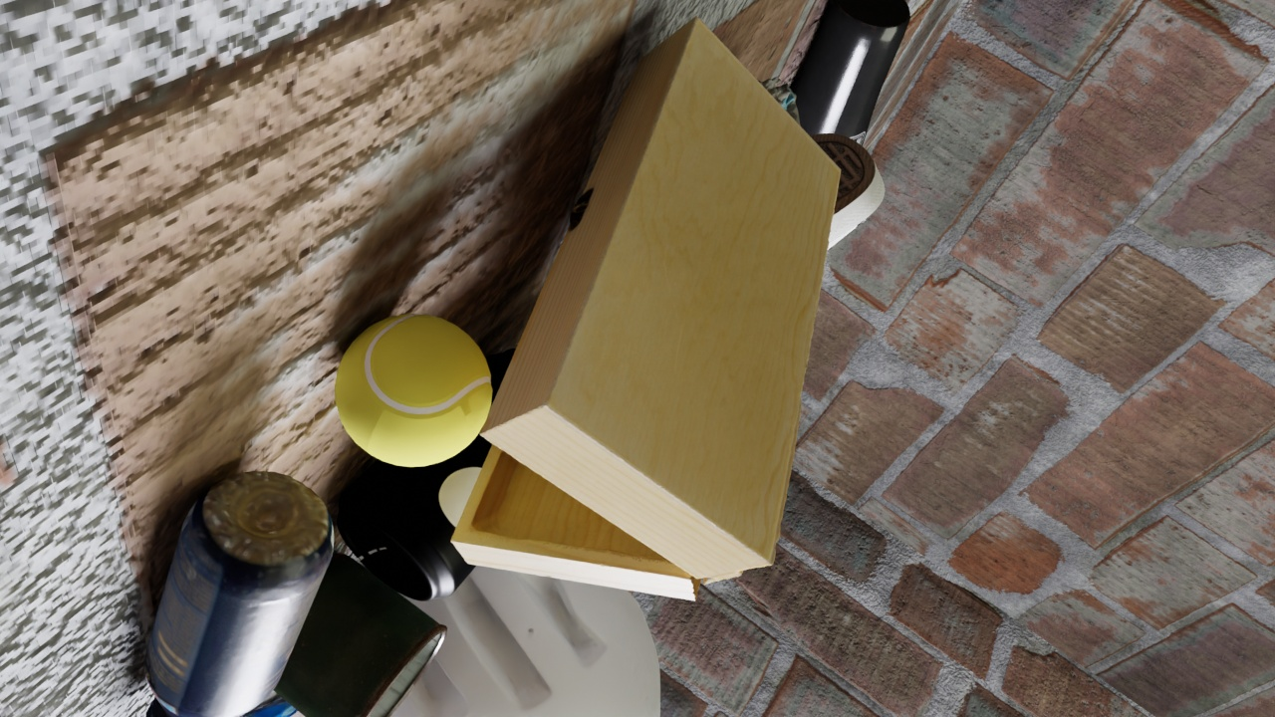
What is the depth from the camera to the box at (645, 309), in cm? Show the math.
Edges: (700, 22), (546, 574)
Actual size across the view: about 28.9 cm
Size in pixels = sqrt((700 - 546)^2 + (574 - 22)^2) = 573 px
Focal length: about 910 px
Distance from the camera = focal length * actual size / size in pixels = 910 * 28.9 / 573 = 45.9 cm
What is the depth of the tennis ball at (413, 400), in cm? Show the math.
Edges: (334, 391), (492, 391)
Actual size across the view: about 6.8 cm
Size in pixels = 492 - 334 = 158 px
Distance from the camera = focal length * actual size / size in pixels = 910 * 6.8 / 158 = 39.2 cm
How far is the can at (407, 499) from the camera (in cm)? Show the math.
Edges: (489, 355), (442, 596)
Actual size across the view: about 14.2 cm
Size in pixels = sqrt((489 - 442)^2 + (596 - 355)^2) = 246 px
Distance from the camera = focal length * actual size / size in pixels = 910 * 14.2 / 246 = 52.5 cm
